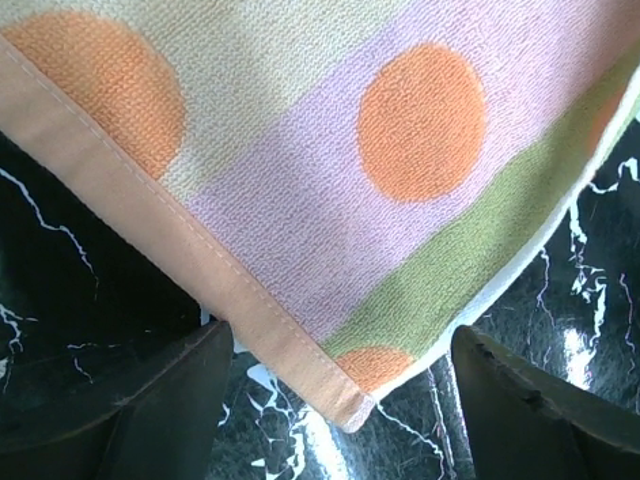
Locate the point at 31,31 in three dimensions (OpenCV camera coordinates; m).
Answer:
(-0.059, -0.042, 0.113)

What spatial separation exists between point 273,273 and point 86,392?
0.064 meters

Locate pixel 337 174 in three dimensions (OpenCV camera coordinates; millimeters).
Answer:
(5, -18, 149)

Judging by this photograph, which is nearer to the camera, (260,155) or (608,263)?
(260,155)

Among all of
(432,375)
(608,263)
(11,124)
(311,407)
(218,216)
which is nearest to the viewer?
(11,124)

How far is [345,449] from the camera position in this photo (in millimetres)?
186

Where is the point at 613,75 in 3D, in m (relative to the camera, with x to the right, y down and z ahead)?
(0.095, -0.053, 0.169)

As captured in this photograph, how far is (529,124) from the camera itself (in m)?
0.169

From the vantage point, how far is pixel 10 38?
0.112 meters

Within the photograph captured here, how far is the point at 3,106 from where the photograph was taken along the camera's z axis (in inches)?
4.54

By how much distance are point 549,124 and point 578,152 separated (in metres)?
0.015

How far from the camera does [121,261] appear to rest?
137 mm

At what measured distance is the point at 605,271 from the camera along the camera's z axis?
0.706 ft

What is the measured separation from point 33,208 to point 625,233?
0.696 feet

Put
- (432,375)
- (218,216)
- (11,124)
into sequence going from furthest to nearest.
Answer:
1. (432,375)
2. (218,216)
3. (11,124)

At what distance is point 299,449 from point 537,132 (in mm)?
132

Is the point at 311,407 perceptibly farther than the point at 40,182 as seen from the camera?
Yes

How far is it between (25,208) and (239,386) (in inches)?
3.02

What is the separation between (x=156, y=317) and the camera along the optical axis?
0.144 meters

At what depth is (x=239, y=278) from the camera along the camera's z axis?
14.5 cm

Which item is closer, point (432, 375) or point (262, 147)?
point (262, 147)

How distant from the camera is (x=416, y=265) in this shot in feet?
0.548

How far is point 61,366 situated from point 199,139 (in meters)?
0.069
